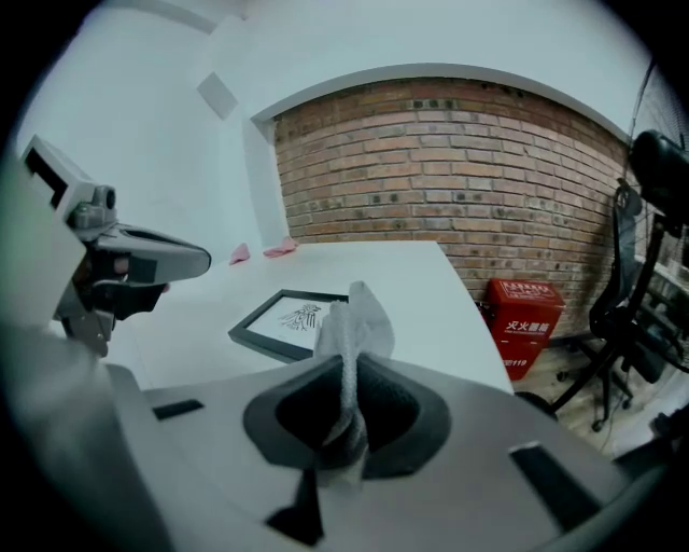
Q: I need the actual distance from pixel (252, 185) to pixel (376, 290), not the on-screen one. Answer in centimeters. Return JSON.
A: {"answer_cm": 77.3}
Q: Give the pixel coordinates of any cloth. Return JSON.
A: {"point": [350, 329]}
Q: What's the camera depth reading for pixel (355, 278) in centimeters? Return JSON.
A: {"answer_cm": 28.5}
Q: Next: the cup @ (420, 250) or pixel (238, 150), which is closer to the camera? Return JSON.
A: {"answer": null}
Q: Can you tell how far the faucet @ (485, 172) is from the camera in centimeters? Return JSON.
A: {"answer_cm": null}
